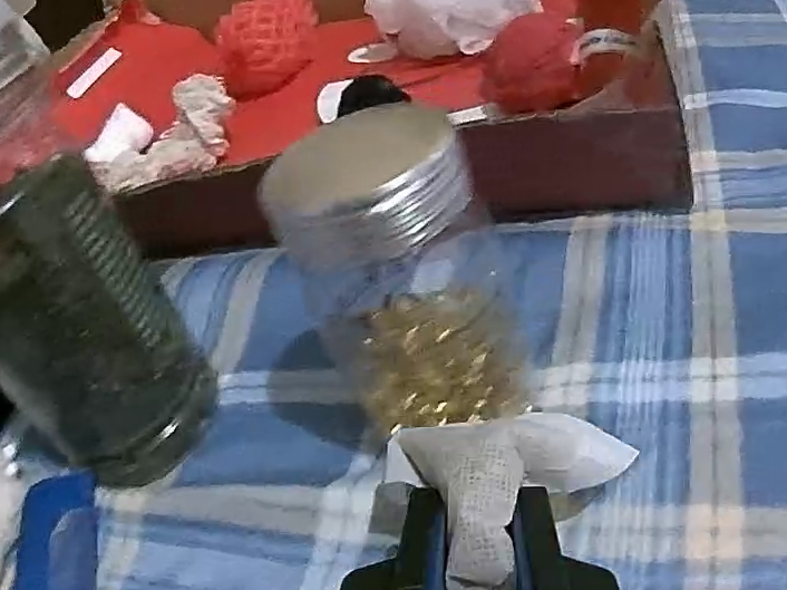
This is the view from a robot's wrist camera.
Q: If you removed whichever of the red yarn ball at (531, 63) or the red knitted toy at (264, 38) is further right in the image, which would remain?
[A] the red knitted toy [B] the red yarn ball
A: A
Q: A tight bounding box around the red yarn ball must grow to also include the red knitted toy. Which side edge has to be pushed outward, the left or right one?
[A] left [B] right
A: A
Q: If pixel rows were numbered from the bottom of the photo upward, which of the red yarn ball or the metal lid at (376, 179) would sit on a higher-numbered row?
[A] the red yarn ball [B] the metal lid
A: A
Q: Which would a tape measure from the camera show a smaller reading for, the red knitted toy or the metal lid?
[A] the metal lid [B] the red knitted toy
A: A
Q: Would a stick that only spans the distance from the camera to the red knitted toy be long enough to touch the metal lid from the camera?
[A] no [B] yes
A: B
